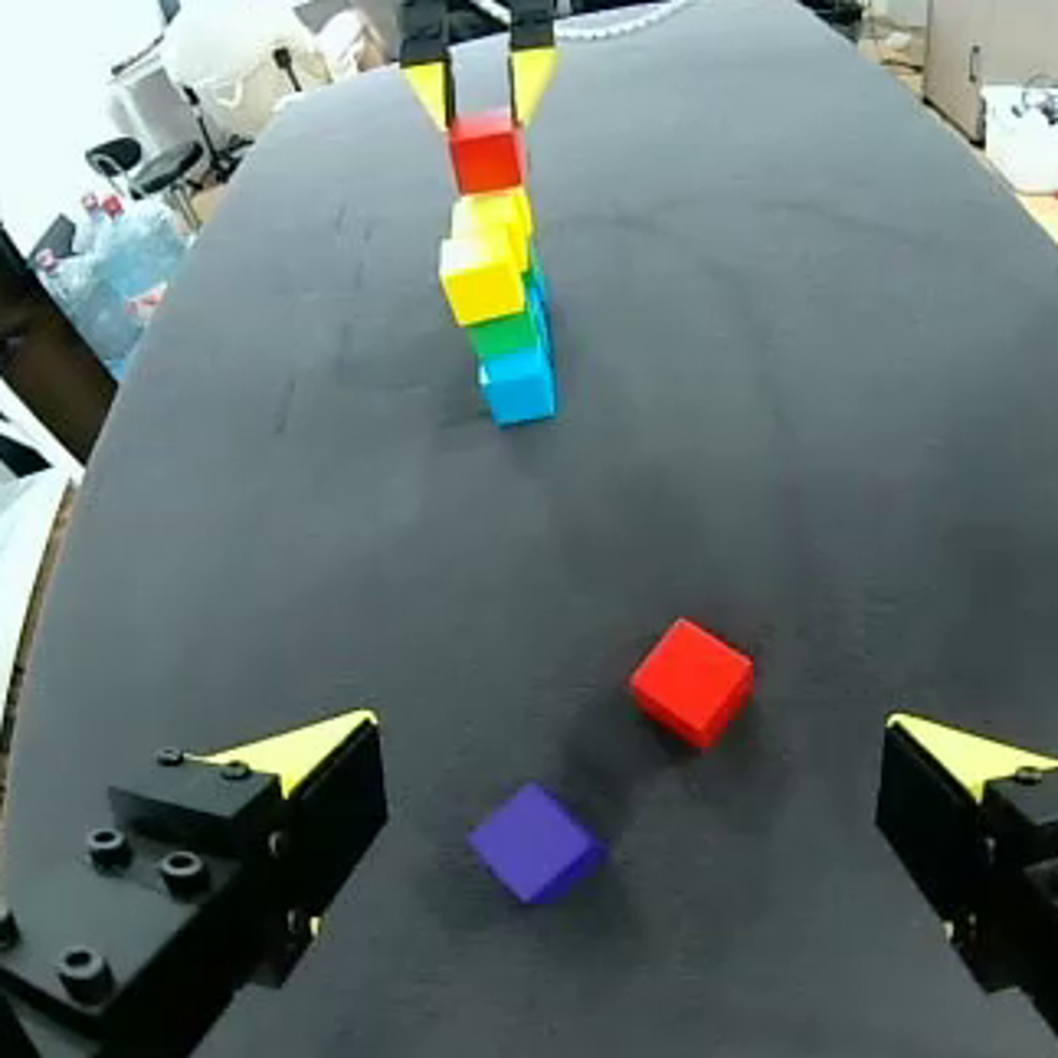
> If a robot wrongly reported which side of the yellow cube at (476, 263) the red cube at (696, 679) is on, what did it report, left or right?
Left.
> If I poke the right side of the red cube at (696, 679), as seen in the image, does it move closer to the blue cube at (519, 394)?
Yes.
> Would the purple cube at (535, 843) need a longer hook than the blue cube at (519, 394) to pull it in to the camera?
No.
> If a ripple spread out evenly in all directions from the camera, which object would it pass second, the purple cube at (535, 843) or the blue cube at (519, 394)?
The blue cube.
